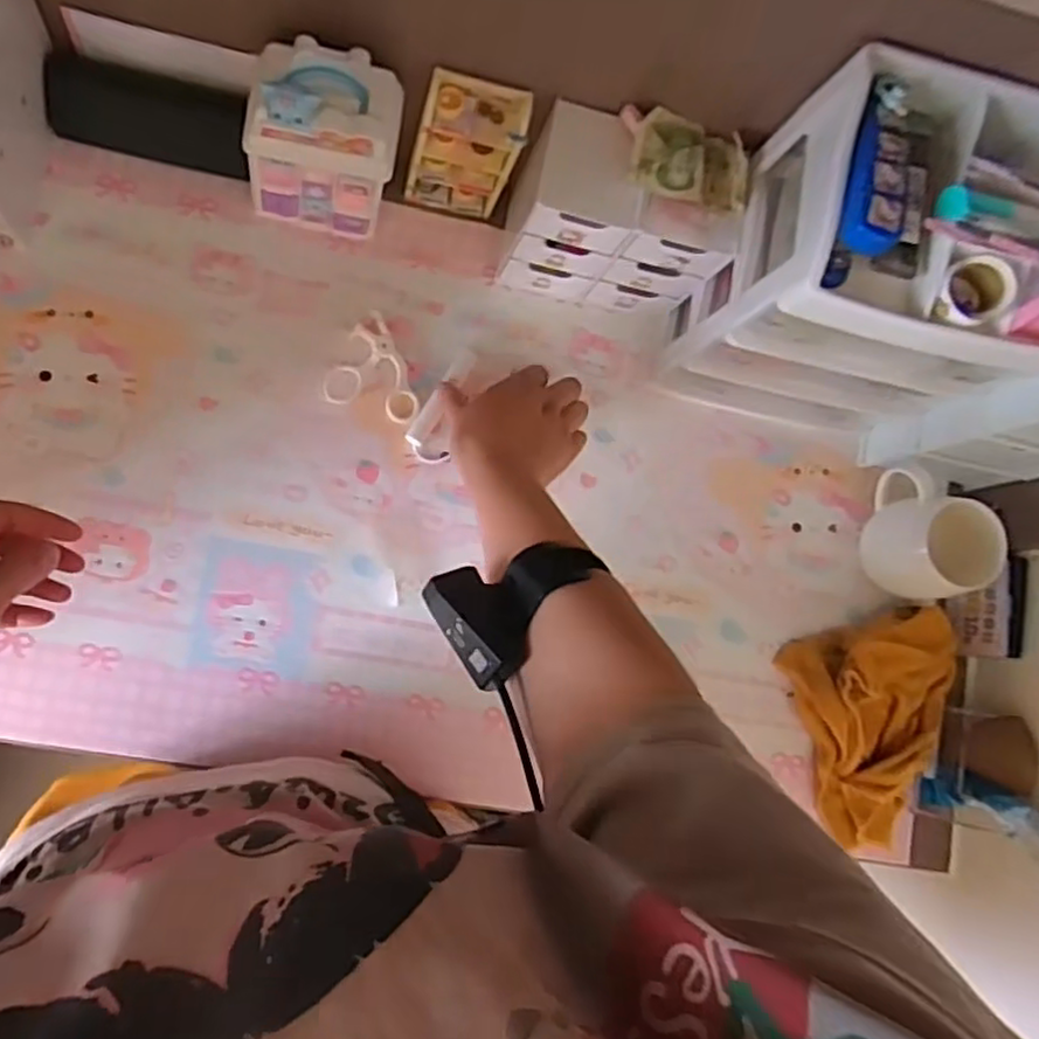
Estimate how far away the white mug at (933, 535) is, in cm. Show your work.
Edges: (859, 540), (1008, 540)
True span ≈ 13.4 cm
Span in pixels = 1008 − 859 = 149 px
Focal length ≈ 760 px
Distance = focal length × true span ÷ span in pixels = 760 × 13.4 ÷ 149 = 68.3 cm
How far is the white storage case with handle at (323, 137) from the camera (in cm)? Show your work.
Edges: (310, 36), (310, 229)
True span ≈ 14.9 cm
Span in pixels = 229 − 36 = 193 px
Distance = focal length × true span ÷ span in pixels = 760 × 14.9 ÷ 193 = 58.7 cm
